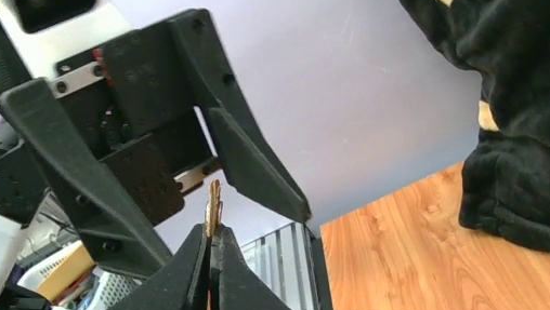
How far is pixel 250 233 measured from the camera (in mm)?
802

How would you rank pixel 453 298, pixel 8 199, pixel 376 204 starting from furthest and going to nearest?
pixel 376 204 > pixel 453 298 > pixel 8 199

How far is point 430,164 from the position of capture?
74.0 centimetres

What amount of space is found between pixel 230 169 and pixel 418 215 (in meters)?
0.48

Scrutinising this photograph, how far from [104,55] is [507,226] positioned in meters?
0.49

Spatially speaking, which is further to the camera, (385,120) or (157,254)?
(385,120)

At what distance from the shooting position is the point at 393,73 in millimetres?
660

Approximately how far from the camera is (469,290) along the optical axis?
53.5 centimetres

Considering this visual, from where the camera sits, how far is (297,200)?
21.3cm

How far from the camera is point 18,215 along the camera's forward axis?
0.35 meters

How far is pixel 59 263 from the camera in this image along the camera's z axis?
2.942ft

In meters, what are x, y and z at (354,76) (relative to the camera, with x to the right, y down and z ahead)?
(0.108, -0.108, 0.661)

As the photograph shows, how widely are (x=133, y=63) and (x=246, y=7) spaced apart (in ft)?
1.33

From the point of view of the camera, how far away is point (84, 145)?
0.657 ft

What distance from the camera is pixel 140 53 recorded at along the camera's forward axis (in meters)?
0.23

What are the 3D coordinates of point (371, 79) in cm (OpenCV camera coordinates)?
(13.2, -10.4, 66.4)

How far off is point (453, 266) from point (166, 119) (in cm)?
45.4

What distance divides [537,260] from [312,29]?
0.38 metres

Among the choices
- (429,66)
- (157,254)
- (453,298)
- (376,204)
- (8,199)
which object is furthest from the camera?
(376,204)

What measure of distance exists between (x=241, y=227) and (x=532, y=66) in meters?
0.49

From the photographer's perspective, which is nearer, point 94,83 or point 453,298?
point 94,83

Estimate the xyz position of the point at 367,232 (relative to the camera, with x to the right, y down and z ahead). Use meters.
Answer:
(0.133, 0.114, 0.687)

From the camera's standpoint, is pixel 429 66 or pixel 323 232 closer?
pixel 429 66
